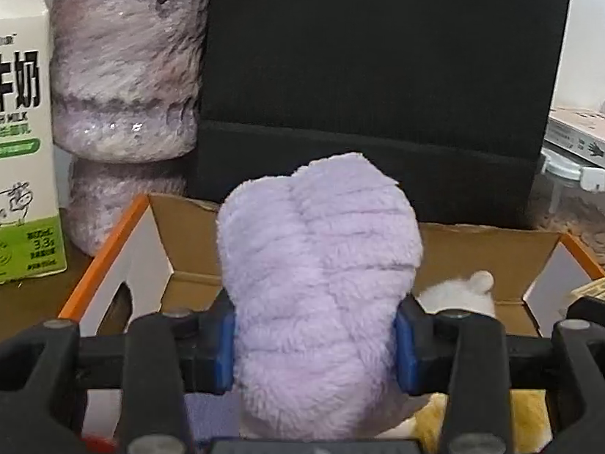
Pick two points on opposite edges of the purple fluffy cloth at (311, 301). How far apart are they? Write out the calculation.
Real span ≈ 4.2 cm
Edges: (236, 311), (411, 288)
Span in the image = √((411 − 236)² + (311 − 288)²) = 177 px
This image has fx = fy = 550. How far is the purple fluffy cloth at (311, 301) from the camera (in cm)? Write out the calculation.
Depth = focal length × real span / span in the image = 550 × 4.2 / 177 = 13.1 cm
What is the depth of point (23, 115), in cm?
33.6
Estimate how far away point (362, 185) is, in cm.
14.1
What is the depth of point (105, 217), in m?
0.40
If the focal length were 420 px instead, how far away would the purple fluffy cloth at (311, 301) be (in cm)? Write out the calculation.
Depth = focal length × real span / span in the image = 420 × 4.2 / 177 = 10.0 cm
